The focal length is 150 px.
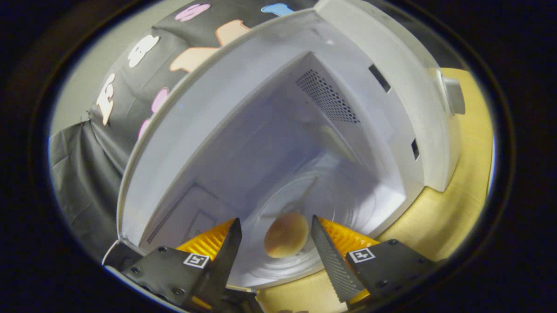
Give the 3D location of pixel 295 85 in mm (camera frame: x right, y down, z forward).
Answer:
(18, -79, 131)

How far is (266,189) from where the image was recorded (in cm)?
34.3

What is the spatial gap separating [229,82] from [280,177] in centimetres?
29.5

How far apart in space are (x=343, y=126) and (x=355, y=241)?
0.378 feet

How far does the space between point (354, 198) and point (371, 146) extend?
0.107m

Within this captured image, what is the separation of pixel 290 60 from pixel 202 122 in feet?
0.197

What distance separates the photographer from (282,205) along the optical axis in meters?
0.278

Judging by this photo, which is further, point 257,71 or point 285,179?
point 285,179

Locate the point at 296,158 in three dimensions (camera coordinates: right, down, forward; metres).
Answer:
(0.043, 0.006, 0.342)

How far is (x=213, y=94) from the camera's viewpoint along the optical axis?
64mm

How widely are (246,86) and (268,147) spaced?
0.260 meters

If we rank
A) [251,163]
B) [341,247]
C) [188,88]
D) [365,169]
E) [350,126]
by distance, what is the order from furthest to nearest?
1. [251,163]
2. [365,169]
3. [350,126]
4. [341,247]
5. [188,88]

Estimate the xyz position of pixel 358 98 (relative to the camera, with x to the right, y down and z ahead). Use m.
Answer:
(0.051, -0.041, 0.077)

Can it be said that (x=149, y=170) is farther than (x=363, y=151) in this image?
No

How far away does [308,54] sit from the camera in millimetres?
64

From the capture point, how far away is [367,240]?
8.1 cm

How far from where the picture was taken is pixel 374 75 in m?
0.069

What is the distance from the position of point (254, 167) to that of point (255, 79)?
0.282 metres

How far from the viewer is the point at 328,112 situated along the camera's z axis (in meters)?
0.131

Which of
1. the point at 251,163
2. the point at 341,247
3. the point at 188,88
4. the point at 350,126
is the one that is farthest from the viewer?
the point at 251,163

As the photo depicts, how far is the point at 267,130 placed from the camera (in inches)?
12.32

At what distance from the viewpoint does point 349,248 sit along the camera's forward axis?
0.076 metres

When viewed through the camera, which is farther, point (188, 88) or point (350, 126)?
point (350, 126)
